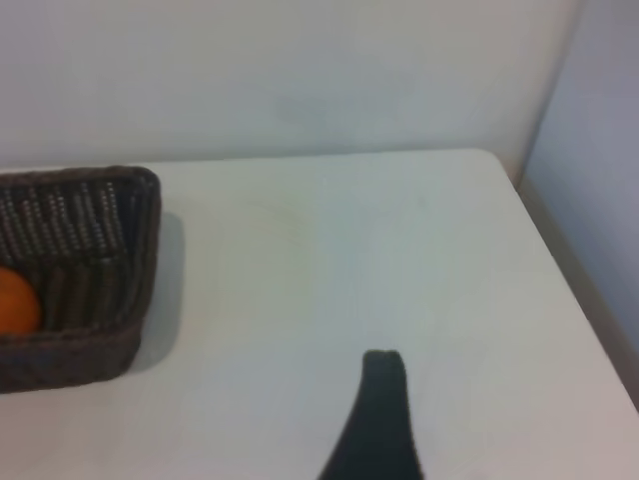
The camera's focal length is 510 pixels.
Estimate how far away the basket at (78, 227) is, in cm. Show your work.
True size ≈ 21.0 cm
Opposite edges: (80, 169), (80, 384)
Apparent size = 384 − 169 = 215 px
Depth = focal length × true size / apparent size = 510 × 21.0 / 215 = 49.8 cm
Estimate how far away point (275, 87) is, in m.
0.646
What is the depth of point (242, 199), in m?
0.652
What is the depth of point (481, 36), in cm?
62.7
